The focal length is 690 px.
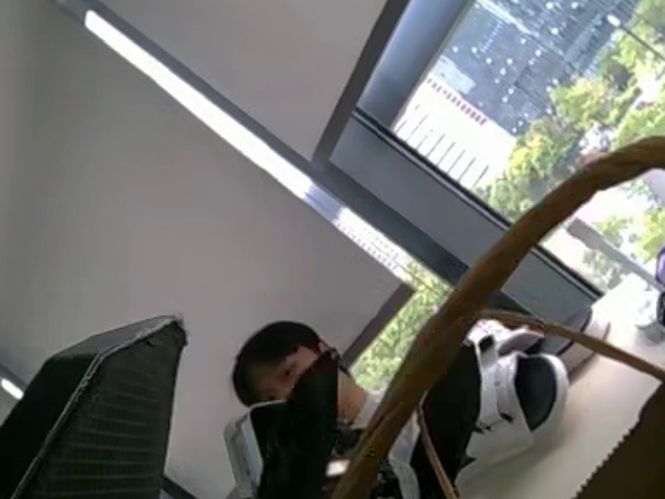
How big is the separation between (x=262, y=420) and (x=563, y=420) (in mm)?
420

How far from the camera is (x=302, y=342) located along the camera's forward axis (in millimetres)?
1375

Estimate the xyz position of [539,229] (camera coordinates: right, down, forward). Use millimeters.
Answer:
(31, -3, 100)

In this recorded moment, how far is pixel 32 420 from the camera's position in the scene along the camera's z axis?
0.07 meters

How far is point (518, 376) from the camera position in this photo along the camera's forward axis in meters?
0.71

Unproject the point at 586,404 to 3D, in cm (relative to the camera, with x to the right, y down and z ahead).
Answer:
(24.2, 14.8, 63.9)

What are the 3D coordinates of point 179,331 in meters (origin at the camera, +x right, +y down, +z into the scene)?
(-0.023, 0.012, 0.105)

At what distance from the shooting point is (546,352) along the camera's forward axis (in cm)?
74.6

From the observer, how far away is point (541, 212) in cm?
10.0

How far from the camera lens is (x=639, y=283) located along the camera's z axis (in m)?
0.67

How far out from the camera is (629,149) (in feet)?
0.31

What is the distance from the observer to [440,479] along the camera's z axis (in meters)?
0.30

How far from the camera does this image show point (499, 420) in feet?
2.30
